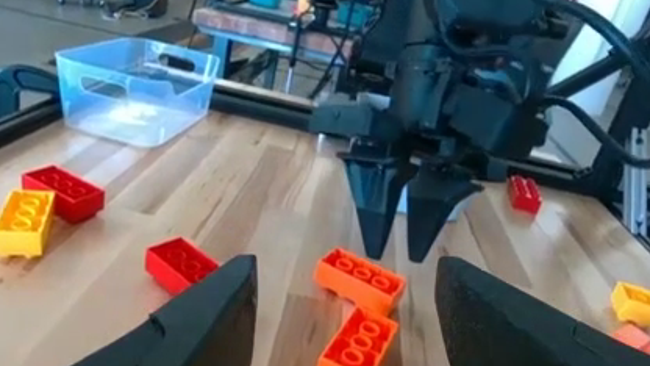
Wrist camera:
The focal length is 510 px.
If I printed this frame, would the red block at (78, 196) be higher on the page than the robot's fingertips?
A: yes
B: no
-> A
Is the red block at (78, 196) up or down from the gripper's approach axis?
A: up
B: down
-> B
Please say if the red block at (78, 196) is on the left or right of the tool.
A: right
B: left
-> B
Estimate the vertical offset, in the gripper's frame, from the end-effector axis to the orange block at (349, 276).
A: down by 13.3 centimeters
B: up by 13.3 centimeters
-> A
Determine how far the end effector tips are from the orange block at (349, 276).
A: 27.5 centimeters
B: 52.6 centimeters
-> A
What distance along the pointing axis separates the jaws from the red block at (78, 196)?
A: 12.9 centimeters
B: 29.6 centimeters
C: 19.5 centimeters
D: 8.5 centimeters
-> B
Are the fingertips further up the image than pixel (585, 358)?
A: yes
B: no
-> A
